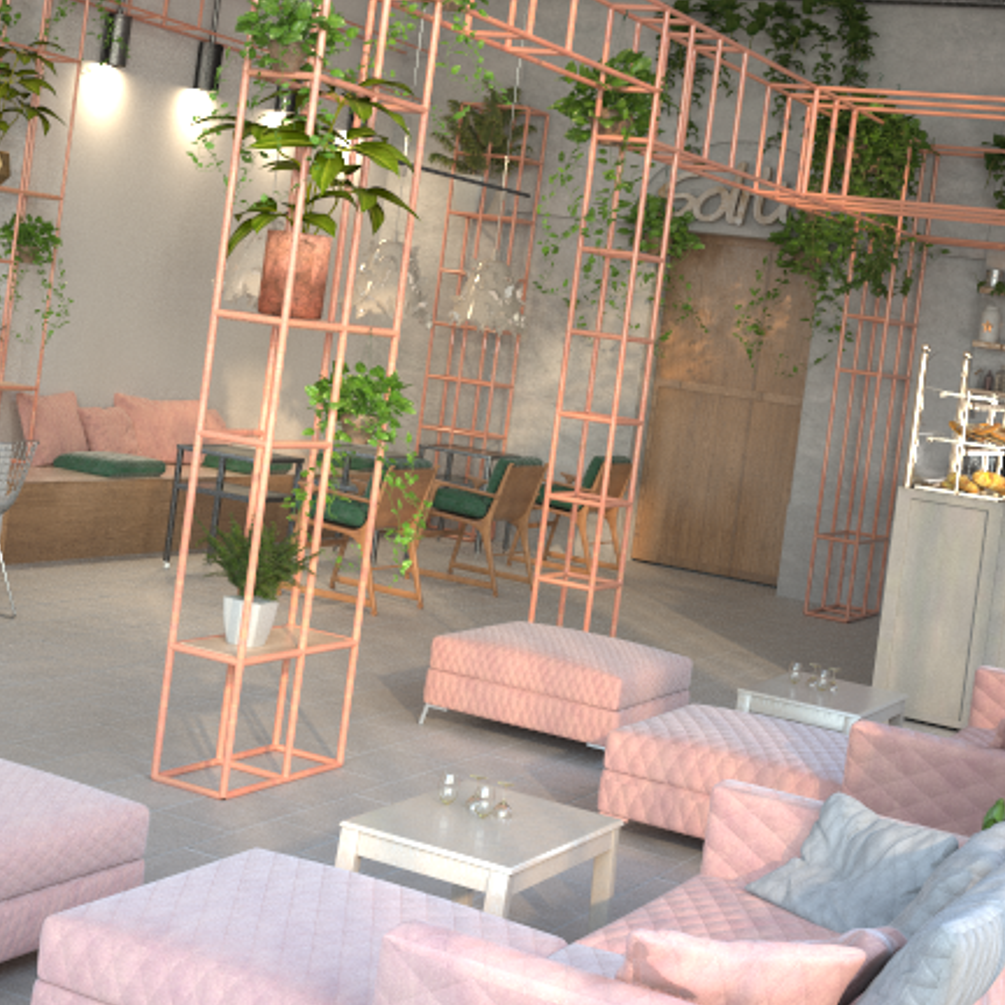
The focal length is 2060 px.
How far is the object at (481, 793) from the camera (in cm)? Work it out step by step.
Opposite edges: (439, 790), (509, 805)
True span ≈ 20.6 cm
Span in the image = √((509 − 439)² + (805 − 790)²) = 72 px
Depth = focal length × true span ÷ span in the image = 2060 × 20.6 ÷ 72 = 589.4 cm
